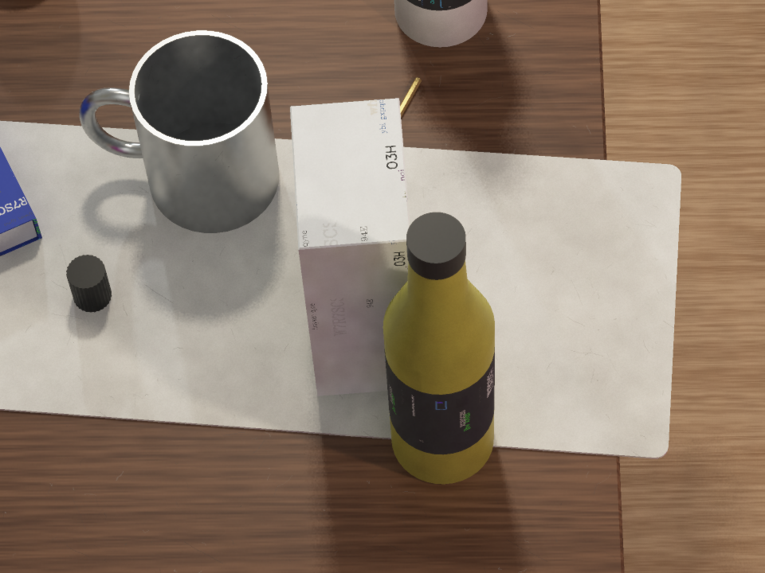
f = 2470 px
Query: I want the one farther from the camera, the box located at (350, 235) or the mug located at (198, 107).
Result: the mug
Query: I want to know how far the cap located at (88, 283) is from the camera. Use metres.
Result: around 1.47 m
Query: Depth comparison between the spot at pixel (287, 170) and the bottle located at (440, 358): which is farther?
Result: the spot at pixel (287, 170)
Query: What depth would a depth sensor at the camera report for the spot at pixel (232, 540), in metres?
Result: around 1.42 m
